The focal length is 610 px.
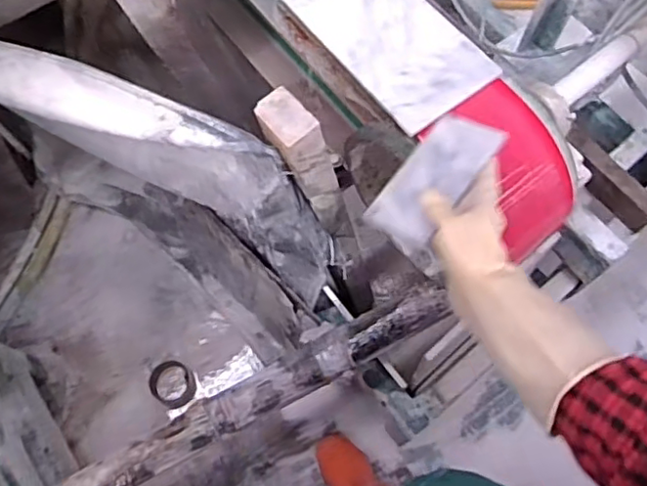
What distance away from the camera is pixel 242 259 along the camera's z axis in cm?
122.7

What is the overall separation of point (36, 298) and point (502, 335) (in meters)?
1.163

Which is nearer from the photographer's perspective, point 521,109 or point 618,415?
point 618,415

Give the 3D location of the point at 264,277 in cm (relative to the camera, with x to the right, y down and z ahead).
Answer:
(-11.1, 5.9, 119.9)

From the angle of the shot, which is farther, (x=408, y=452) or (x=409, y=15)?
(x=408, y=452)

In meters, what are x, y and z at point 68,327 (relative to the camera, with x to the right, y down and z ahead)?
(-0.530, 0.166, 1.343)

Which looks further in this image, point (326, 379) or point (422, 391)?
point (422, 391)

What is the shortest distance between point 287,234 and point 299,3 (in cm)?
37.0

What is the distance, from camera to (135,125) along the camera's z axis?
0.824 metres

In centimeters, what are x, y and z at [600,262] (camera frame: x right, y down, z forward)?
(42.6, 2.7, 91.6)

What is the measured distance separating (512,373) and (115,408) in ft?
3.429

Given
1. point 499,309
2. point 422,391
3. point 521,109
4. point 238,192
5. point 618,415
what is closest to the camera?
point 618,415

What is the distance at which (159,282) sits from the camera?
1.386 meters

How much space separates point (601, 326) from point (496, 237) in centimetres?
102.0

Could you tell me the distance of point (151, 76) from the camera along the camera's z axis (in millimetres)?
1404

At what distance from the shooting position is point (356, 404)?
50.71 inches

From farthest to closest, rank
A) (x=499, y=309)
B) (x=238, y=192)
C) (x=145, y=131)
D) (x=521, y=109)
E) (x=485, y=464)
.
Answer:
(x=485, y=464), (x=238, y=192), (x=145, y=131), (x=521, y=109), (x=499, y=309)

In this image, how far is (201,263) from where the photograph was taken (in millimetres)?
1382

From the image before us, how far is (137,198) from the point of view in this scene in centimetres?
140.8

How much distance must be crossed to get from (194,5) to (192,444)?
2.250 feet

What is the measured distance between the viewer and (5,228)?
1597 mm

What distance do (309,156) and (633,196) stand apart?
0.594 m

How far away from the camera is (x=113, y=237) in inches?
55.90
